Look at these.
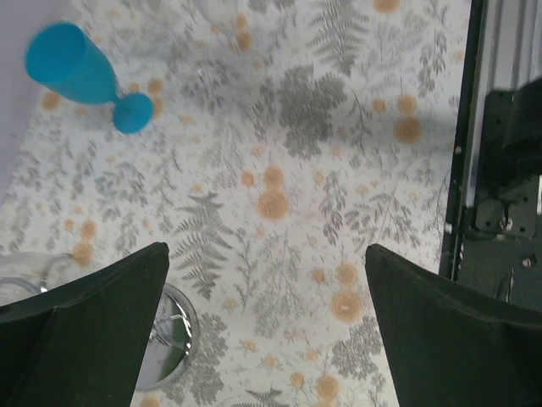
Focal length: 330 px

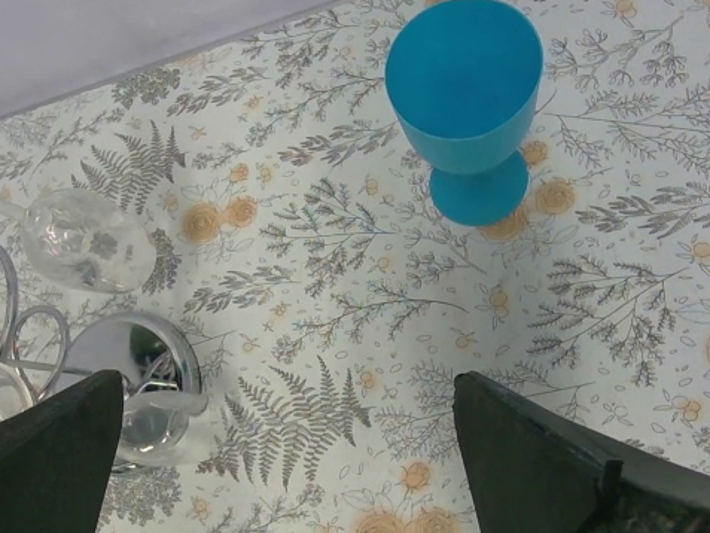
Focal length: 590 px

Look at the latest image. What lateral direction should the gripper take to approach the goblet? Right
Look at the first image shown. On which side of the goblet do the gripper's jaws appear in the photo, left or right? Right
